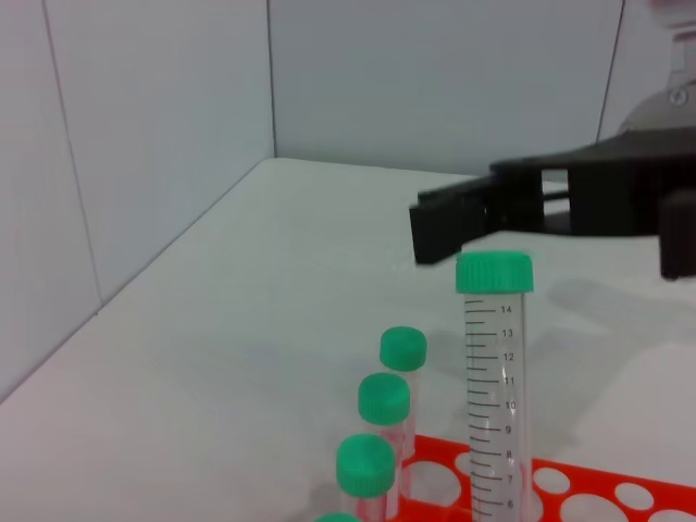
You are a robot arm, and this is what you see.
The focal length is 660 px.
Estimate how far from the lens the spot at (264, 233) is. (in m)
0.651 m
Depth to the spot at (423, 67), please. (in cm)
75.0 cm
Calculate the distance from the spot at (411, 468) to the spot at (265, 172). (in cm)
52.9 cm
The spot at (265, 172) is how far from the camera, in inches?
31.2 in
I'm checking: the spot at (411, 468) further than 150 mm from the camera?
yes
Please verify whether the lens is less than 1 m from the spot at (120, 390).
yes
